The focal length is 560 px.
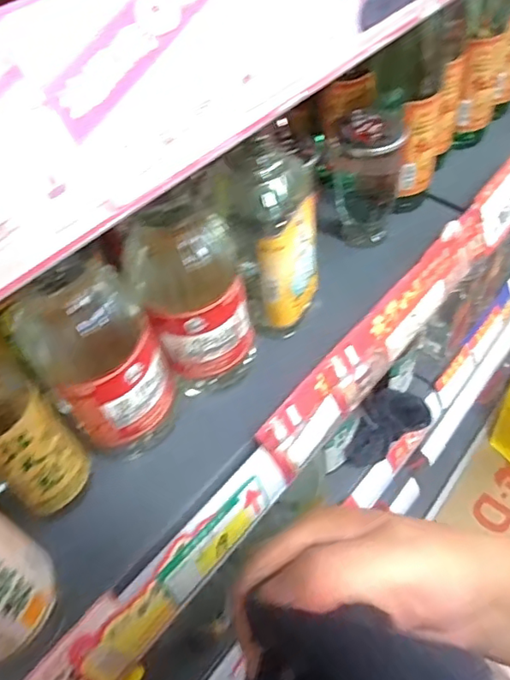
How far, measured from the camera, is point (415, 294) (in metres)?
0.484

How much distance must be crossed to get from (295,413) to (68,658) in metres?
0.203

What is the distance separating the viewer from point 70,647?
0.344 meters

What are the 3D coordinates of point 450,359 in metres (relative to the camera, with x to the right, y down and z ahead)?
(0.287, 0.027, 0.805)

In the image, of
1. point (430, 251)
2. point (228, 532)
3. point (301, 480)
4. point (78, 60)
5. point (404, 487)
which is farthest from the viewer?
point (404, 487)

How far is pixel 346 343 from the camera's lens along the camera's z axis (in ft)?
1.458

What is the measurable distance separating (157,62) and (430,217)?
429 millimetres

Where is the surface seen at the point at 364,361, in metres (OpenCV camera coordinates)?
(0.091, 0.017, 0.458)

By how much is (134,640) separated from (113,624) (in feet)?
0.060

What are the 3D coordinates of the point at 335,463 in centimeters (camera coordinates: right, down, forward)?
(10.5, 15.7, 72.8)

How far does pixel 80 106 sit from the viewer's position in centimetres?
16.2

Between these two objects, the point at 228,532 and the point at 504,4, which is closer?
the point at 228,532

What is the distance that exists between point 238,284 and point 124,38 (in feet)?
0.759

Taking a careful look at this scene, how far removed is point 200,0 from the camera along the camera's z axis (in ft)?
0.578

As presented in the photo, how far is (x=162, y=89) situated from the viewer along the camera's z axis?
174mm

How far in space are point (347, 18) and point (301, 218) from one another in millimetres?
192

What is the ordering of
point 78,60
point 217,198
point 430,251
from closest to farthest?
point 78,60 → point 217,198 → point 430,251

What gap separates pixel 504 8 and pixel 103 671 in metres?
0.631

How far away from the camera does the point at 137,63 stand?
168 mm

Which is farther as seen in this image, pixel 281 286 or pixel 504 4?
pixel 504 4

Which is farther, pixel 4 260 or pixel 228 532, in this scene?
pixel 228 532

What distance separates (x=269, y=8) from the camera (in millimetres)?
191

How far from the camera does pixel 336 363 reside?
0.441 metres
